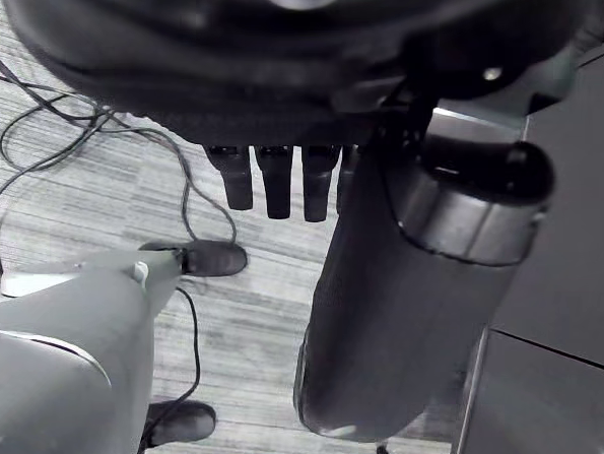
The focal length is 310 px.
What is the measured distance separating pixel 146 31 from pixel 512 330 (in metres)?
0.50

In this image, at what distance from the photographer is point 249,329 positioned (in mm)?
632

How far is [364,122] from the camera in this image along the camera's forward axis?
6.4 centimetres

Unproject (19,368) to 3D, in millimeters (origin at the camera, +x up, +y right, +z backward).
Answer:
(-57, -114, -129)

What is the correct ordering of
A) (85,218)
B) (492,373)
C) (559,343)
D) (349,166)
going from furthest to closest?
(85,218) > (492,373) > (559,343) > (349,166)

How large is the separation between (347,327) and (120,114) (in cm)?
67.3

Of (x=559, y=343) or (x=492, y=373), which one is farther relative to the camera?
(x=492, y=373)

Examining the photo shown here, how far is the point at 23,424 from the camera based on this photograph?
0.11 m

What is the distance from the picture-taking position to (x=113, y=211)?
592mm

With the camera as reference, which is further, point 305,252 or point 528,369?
point 305,252

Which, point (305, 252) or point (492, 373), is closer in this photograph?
point (492, 373)

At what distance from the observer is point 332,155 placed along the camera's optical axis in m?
0.12

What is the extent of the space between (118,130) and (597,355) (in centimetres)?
78.0

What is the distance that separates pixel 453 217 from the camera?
47mm

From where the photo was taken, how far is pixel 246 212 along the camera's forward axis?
0.63 metres

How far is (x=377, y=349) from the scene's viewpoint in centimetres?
6.4

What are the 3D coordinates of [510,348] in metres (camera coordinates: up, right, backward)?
(-0.167, 0.285, -0.397)

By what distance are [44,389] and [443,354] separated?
0.484ft

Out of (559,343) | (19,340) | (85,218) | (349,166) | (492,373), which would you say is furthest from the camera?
(85,218)

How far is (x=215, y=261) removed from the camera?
59.4 cm

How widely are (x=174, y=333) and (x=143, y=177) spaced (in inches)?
11.94

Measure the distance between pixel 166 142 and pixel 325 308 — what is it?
2.047ft

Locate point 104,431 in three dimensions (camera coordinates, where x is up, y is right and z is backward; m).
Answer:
(-0.091, -0.088, -0.140)
